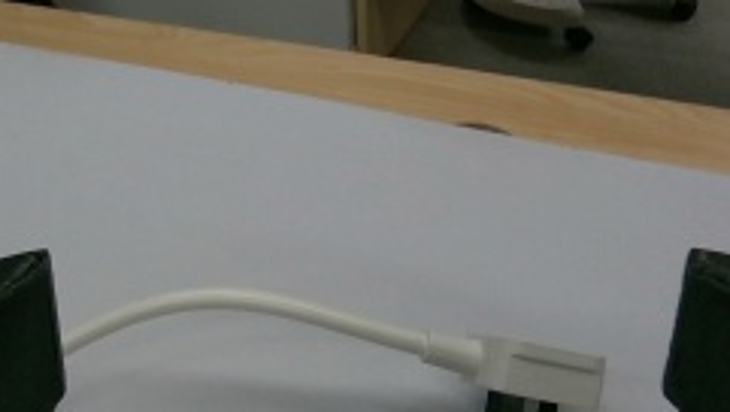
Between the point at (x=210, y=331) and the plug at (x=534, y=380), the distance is 12 centimetres.
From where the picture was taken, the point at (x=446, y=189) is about 32 centimetres away.
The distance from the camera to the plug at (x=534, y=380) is 19 centimetres.
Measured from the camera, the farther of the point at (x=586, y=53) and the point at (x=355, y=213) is the point at (x=586, y=53).
